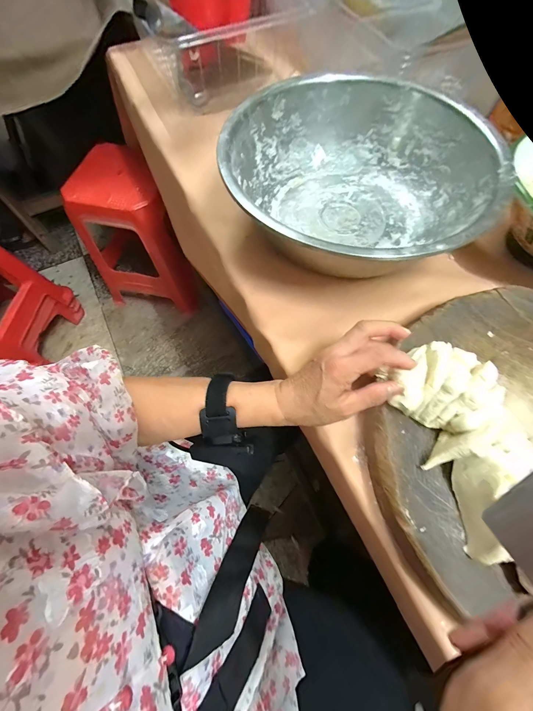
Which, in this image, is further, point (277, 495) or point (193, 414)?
point (277, 495)

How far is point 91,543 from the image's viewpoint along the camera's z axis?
0.177 m

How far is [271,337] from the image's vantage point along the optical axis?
13.68 inches

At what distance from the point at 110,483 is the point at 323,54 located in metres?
0.818

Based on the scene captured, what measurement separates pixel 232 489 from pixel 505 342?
359 mm

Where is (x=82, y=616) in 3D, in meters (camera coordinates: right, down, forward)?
(-0.102, 0.145, 0.153)

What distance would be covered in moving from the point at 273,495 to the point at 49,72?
1.317 metres

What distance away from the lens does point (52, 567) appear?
15.7 cm

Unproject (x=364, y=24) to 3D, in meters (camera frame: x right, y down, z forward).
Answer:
(0.179, -0.607, 0.507)

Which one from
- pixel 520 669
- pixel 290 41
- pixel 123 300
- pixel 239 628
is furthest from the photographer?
pixel 123 300

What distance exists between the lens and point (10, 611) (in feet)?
0.447

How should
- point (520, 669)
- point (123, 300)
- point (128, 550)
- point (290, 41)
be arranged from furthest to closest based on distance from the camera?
1. point (123, 300)
2. point (290, 41)
3. point (128, 550)
4. point (520, 669)

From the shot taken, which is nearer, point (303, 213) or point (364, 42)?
point (303, 213)

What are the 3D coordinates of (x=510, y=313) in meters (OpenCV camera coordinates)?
(0.280, -0.049, 0.318)

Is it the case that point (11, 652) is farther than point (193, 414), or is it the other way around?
point (193, 414)

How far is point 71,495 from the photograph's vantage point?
167 mm

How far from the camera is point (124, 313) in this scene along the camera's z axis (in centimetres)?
118.2

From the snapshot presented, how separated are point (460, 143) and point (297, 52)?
16.05 inches

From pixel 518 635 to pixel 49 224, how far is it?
1.694m

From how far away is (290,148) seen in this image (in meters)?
0.453

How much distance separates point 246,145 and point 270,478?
88.5 cm

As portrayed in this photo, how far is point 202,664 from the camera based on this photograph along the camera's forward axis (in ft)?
0.700

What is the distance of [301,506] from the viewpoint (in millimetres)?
875
